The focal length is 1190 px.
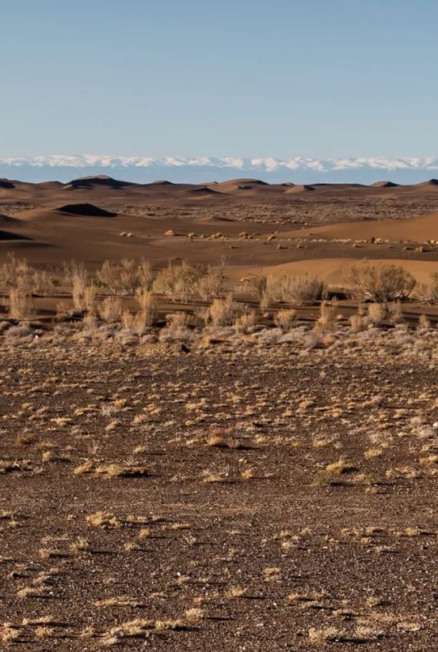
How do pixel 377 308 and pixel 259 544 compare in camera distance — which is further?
pixel 377 308

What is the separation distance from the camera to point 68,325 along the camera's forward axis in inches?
2041

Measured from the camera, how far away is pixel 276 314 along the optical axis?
57.2m

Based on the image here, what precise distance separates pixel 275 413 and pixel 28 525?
39.8ft

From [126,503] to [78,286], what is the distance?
42.3m

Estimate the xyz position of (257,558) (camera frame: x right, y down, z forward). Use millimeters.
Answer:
(507, 3111, 15725)

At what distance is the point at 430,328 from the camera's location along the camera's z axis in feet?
174

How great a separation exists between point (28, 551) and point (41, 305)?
45.2 m

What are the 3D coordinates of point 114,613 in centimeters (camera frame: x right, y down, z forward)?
(-115, 317, 1293)

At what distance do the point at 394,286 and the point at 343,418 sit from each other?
39445mm

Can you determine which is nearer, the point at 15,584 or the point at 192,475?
the point at 15,584

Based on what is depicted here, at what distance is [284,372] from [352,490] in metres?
16.1

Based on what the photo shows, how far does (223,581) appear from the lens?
1445cm

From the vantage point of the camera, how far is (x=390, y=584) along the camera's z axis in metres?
14.3

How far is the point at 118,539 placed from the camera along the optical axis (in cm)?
1692

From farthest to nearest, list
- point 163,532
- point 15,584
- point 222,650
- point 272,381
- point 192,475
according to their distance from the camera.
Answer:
point 272,381, point 192,475, point 163,532, point 15,584, point 222,650

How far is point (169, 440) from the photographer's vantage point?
2559 centimetres

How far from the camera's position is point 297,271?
260 feet

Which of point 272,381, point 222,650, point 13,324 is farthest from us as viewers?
point 13,324

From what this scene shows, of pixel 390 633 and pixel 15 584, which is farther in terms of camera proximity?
pixel 15 584

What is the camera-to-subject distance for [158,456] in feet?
78.3

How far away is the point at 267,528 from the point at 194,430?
9058 millimetres

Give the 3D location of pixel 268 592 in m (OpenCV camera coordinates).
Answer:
(0.58, 3.16, 13.91)
